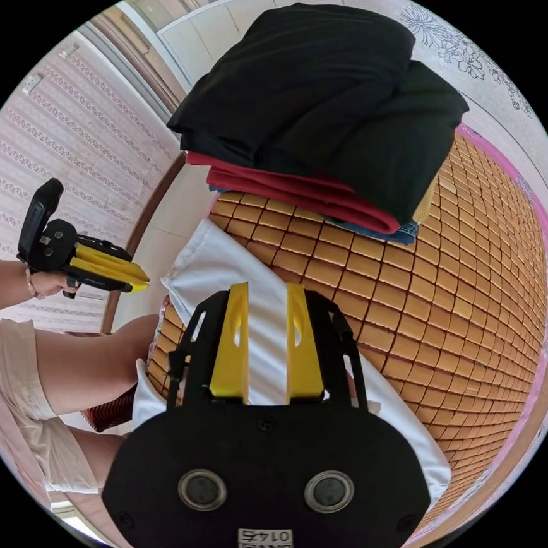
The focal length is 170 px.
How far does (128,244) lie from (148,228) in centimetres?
18.4

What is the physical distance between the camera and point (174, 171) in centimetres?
108.0

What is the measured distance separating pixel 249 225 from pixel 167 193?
1.262 meters

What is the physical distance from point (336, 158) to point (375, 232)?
0.098 metres

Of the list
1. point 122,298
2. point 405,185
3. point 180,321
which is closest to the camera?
point 405,185

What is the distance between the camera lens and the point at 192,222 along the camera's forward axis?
0.980 m

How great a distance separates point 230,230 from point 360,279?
0.184 m

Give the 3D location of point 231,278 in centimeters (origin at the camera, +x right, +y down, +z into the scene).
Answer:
(-5.4, 0.6, 21.8)

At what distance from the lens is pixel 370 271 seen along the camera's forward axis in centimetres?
19.2

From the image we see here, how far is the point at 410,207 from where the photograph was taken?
0.089m

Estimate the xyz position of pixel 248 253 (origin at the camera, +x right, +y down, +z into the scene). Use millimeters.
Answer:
(-32, -26, 220)

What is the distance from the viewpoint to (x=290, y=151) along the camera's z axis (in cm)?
10.2

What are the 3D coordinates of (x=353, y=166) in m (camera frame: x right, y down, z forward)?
(0.053, -0.072, 0.099)

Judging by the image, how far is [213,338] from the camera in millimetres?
74

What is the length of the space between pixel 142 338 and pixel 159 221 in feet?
3.289

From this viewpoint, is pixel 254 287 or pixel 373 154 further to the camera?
pixel 254 287

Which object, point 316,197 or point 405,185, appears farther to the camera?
point 316,197

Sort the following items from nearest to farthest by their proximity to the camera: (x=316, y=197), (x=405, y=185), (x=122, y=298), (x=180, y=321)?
(x=405, y=185), (x=316, y=197), (x=180, y=321), (x=122, y=298)

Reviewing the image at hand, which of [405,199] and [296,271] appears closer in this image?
[405,199]

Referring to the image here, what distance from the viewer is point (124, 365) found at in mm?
269

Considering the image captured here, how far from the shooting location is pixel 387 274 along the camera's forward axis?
0.188m

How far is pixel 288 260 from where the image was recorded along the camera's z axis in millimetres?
215

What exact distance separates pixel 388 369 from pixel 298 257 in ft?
0.573
